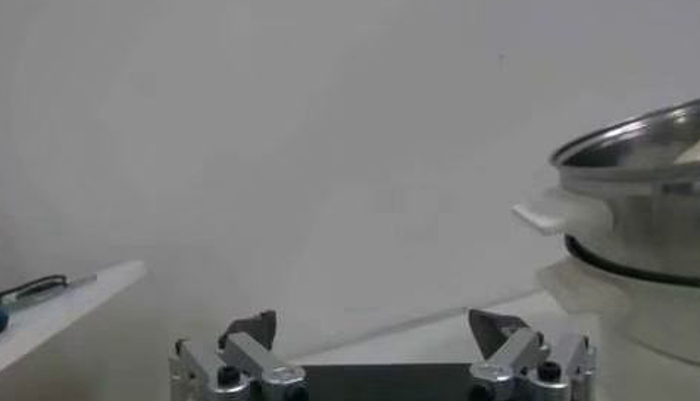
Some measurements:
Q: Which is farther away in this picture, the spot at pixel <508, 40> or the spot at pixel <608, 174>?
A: the spot at pixel <508, 40>
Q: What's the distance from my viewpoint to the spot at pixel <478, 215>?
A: 667 mm
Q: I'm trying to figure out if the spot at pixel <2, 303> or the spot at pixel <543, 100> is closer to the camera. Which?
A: the spot at pixel <2, 303>
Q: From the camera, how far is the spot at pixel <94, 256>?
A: 686 mm
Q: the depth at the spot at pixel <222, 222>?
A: 675 mm
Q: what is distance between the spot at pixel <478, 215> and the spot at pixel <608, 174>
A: 371 mm
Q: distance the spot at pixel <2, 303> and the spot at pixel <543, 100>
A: 685 mm
